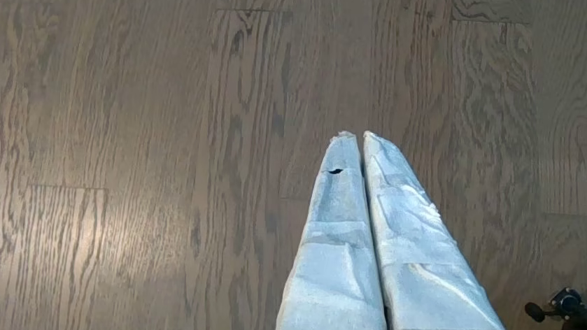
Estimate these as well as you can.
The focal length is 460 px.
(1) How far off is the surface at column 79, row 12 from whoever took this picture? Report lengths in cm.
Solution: around 79.9 cm
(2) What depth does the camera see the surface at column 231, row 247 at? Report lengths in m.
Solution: around 0.691 m
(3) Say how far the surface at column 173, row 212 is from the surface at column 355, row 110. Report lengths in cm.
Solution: around 32.7 cm
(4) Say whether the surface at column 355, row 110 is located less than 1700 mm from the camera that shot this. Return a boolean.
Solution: true
